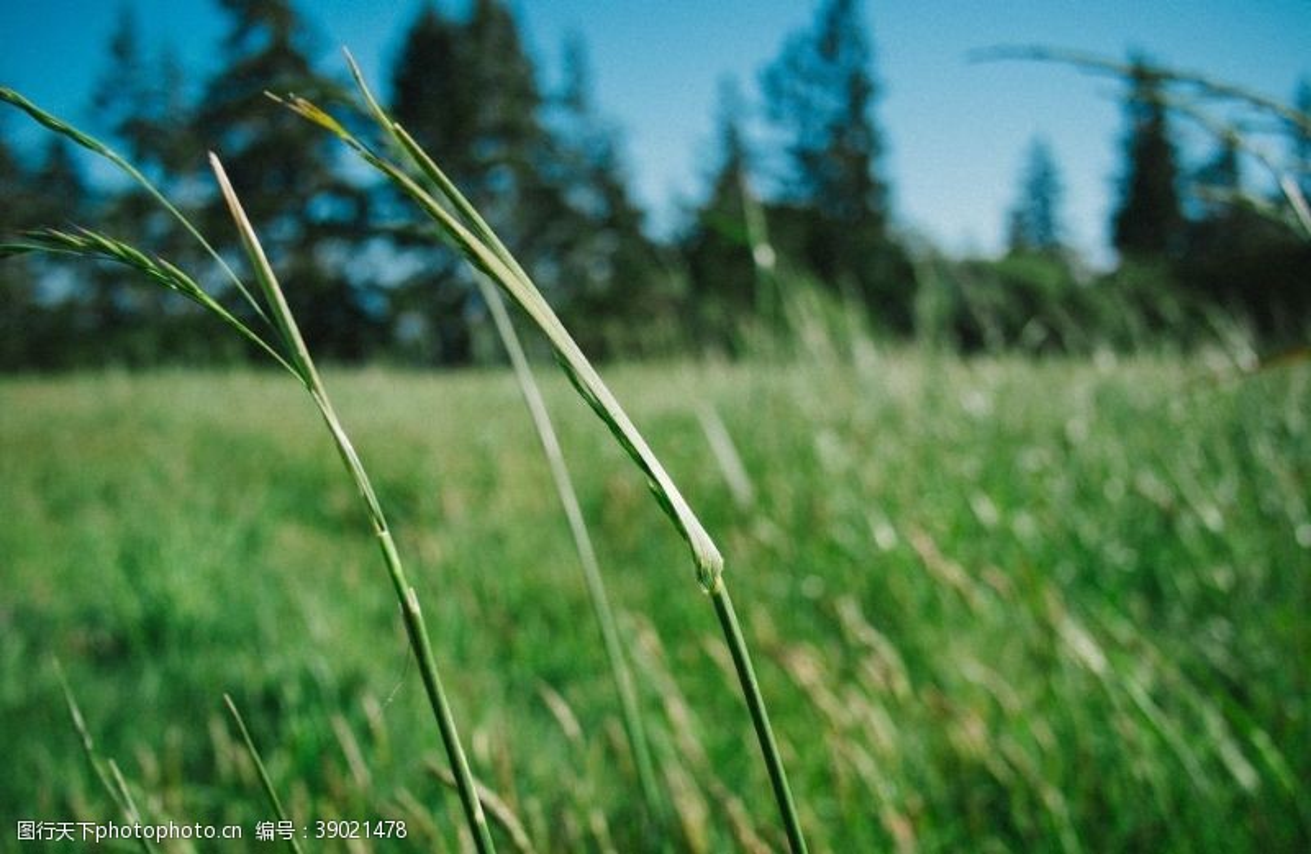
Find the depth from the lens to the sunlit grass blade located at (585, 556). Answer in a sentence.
In camera coordinates, the sunlit grass blade located at (585, 556) has a depth of 45.6 cm.
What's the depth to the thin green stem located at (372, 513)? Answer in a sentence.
Along the camera's viewing axis, the thin green stem located at (372, 513) is 24.1 cm out.
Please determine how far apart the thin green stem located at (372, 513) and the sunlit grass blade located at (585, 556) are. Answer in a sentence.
A string stretched from the thin green stem located at (372, 513) to the sunlit grass blade located at (585, 556) would measure 22.3 cm.
